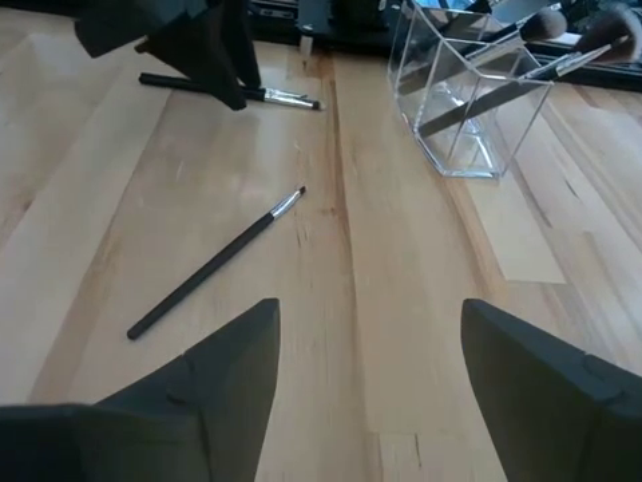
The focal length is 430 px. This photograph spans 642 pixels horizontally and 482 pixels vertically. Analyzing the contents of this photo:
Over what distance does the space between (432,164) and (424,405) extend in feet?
0.636

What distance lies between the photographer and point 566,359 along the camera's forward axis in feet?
0.236

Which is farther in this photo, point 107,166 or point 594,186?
point 594,186

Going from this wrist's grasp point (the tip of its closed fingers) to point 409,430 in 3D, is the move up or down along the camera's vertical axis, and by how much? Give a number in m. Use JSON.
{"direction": "down", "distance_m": 0.062}

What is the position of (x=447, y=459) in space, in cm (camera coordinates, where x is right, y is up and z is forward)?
(5.3, -9.1, 17.7)

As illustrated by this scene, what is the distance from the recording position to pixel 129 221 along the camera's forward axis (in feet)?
0.818

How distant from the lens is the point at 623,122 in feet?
1.420

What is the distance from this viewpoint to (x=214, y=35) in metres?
0.287

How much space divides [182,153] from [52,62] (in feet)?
0.547

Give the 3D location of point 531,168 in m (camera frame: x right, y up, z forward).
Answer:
(0.172, 0.059, 0.347)

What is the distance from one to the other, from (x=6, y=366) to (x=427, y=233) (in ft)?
0.743

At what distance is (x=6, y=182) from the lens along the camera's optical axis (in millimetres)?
258

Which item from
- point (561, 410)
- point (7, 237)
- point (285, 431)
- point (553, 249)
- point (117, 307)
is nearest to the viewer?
point (561, 410)

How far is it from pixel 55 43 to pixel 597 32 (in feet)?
1.384

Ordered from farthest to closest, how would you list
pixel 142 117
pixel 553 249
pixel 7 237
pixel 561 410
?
pixel 142 117 → pixel 553 249 → pixel 7 237 → pixel 561 410

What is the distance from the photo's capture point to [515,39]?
1.000 ft

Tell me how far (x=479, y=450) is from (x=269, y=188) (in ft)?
0.625

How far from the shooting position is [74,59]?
0.371m

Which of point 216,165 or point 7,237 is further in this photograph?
point 216,165

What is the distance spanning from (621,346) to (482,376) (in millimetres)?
192

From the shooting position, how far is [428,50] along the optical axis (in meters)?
0.330

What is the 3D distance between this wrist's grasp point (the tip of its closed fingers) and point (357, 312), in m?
0.117

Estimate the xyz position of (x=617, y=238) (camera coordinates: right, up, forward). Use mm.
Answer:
(208, 1, 295)

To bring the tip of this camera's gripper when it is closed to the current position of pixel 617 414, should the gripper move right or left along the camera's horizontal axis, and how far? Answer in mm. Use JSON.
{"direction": "right", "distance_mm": 26}

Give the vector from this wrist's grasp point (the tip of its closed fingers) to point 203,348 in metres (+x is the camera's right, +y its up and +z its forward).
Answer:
(-0.034, 0.000, -0.033)

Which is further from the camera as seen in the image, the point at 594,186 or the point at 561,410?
the point at 594,186

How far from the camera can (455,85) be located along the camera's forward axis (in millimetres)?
301
